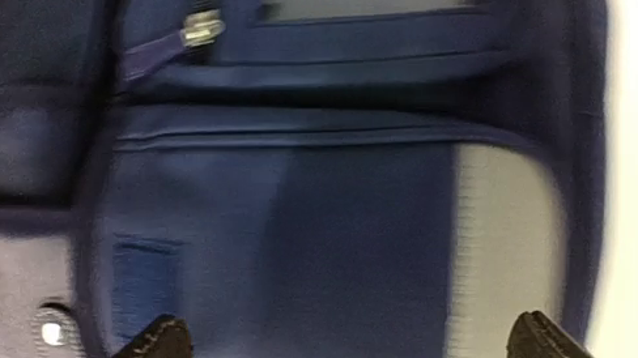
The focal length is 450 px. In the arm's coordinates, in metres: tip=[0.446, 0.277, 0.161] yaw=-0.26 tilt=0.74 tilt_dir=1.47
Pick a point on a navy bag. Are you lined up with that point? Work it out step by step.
Navy bag: pixel (330, 158)
Spot straight below the gripper: (378, 312)
Gap right in the picture ~ -0.015 m
Gap up in the picture ~ 0.049 m
Picture right, in the arm's axes = (cos(yaw), sin(yaw)) = (cos(-0.26), sin(-0.26)) = (0.966, -0.257)
Picture up, in the arm's axes = (-sin(yaw), cos(yaw)) = (0.257, 0.966)
Move = gap right * picture right + gap up * picture up = -0.015 * (0.966, -0.257) + 0.049 * (0.257, 0.966) = (-0.002, 0.051) m
Goal = tip + move = (0.446, 0.277) + (-0.002, 0.051) = (0.444, 0.328) m
Distance to move = sqrt((-0.002)**2 + 0.051**2) = 0.051 m
Lined up (within 0.02 m)? 0.051 >= 0.02, so no
